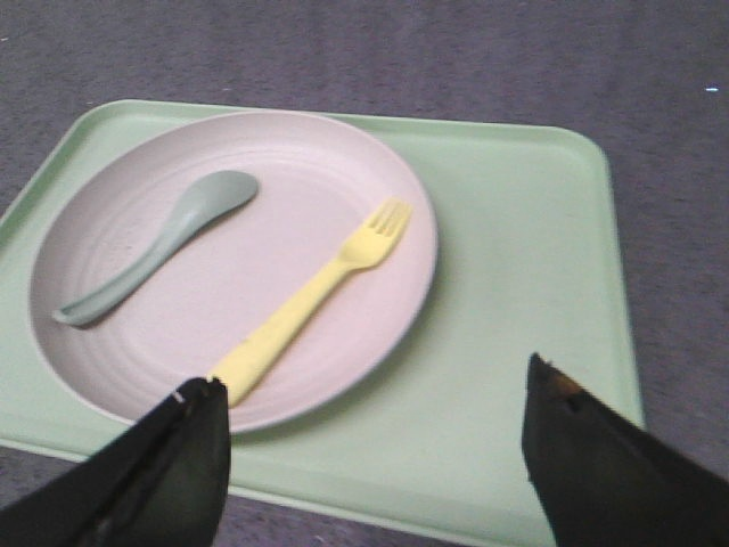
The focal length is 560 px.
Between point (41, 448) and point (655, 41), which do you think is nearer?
point (41, 448)

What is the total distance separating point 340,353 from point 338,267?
5.2cm

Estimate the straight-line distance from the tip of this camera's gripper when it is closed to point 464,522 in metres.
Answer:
0.152

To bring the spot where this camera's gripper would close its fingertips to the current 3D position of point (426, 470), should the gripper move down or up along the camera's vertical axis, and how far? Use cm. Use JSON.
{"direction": "down", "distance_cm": 6.3}

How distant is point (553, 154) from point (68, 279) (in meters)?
0.312

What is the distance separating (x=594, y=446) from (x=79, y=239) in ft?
1.087

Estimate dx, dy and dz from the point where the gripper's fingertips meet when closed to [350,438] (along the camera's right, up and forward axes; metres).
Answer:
(-0.008, -0.053, 0.151)

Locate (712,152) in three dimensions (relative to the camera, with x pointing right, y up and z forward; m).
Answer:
(0.231, 0.071, 0.372)

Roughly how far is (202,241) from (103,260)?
0.059m

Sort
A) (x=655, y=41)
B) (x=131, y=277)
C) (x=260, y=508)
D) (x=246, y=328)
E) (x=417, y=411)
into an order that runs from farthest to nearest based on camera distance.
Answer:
(x=655, y=41) > (x=131, y=277) > (x=246, y=328) > (x=417, y=411) > (x=260, y=508)

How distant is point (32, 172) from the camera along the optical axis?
1.368ft

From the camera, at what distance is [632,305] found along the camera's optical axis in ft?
0.996

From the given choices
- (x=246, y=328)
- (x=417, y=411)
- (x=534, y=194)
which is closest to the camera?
(x=417, y=411)

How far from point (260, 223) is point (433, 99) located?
17.5cm

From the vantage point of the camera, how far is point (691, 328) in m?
0.292

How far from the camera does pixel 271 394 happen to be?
28.3cm

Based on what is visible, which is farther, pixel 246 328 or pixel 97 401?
pixel 246 328

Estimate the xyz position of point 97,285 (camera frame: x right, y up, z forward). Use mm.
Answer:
(-154, -15, 330)

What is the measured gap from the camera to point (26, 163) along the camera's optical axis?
16.69 inches

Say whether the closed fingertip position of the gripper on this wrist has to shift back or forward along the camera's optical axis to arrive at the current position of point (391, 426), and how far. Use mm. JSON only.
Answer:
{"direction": "forward", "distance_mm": 153}

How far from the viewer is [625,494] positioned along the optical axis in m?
0.075

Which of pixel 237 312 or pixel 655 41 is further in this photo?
pixel 655 41

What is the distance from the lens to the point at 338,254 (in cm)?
33.1

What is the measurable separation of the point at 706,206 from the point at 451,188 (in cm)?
15.3

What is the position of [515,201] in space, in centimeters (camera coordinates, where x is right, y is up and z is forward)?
(9.8, 3.7, 35.5)

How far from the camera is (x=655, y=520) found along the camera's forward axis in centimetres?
6.7

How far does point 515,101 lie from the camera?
424mm
